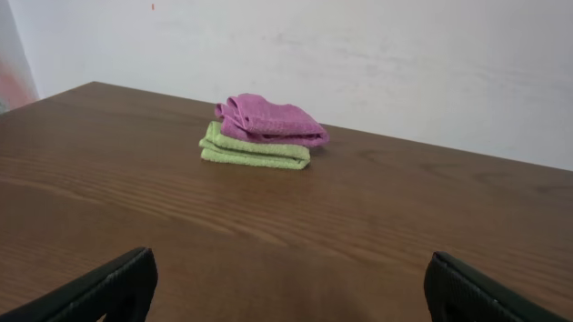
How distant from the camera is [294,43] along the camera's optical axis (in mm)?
602

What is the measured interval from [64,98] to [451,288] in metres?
0.72

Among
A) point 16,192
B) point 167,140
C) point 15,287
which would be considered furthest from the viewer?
point 167,140

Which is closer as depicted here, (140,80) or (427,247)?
(427,247)

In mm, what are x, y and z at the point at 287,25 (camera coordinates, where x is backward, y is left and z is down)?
(-589, -3, -270)

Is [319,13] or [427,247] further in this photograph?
[319,13]

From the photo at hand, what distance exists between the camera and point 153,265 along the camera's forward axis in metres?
0.10

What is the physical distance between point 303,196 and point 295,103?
0.31 m

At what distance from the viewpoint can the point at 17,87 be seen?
736 millimetres

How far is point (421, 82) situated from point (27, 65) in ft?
3.07

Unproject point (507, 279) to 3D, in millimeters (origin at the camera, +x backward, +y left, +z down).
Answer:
(-316, -241, 129)

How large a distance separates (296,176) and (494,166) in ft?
1.28

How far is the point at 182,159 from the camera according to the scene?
17.50 inches

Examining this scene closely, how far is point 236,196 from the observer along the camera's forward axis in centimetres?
38.5

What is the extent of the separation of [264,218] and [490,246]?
28.0cm

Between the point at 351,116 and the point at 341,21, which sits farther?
the point at 351,116

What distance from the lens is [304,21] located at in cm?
58.1

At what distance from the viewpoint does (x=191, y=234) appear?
0.32m

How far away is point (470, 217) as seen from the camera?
0.40m

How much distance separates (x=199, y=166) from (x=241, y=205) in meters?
0.10

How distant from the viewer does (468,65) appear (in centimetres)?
56.1

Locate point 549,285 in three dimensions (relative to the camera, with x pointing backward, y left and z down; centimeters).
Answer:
(-31.7, -28.7, 13.5)

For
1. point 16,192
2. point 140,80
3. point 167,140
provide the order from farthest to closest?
point 140,80, point 167,140, point 16,192
